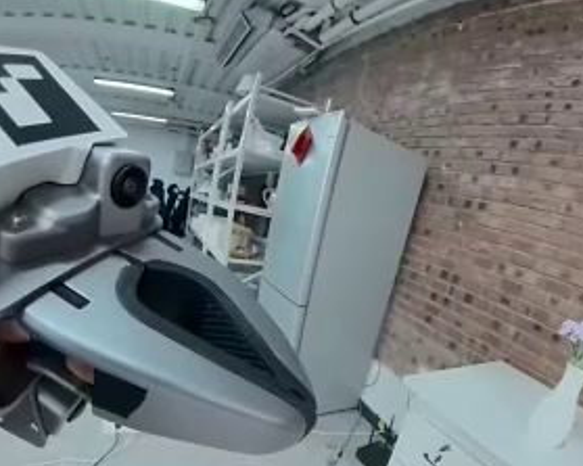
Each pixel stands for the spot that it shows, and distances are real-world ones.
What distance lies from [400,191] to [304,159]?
488mm

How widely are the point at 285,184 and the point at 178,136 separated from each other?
6.982 meters

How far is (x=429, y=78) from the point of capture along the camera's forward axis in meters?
1.823

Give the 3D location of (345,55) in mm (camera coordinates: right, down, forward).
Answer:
(416, -1599, 2839)

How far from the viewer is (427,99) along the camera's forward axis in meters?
1.805

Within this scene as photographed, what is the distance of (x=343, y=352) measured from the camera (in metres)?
1.607

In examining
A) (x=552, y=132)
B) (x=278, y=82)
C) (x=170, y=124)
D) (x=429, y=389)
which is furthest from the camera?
(x=170, y=124)

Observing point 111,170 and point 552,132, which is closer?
point 111,170

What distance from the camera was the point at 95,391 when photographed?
0.287ft

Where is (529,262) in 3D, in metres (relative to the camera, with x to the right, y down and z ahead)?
(0.932, 0.056, 1.055)

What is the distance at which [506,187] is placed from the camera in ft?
4.043

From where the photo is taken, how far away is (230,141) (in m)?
3.871

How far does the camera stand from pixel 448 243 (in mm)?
1460

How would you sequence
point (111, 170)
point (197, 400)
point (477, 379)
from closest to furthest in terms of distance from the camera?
point (197, 400) < point (111, 170) < point (477, 379)

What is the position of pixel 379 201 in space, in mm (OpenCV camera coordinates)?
(411, -162, 1530)

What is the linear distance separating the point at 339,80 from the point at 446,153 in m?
1.590

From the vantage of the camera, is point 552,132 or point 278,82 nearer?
point 552,132

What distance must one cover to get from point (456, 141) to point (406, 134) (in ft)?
1.339

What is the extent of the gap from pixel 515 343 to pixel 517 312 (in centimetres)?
13.1

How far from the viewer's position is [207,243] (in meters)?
3.220

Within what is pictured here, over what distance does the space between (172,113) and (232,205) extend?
5981 millimetres

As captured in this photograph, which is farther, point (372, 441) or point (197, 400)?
point (372, 441)

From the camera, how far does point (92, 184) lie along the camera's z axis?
125mm
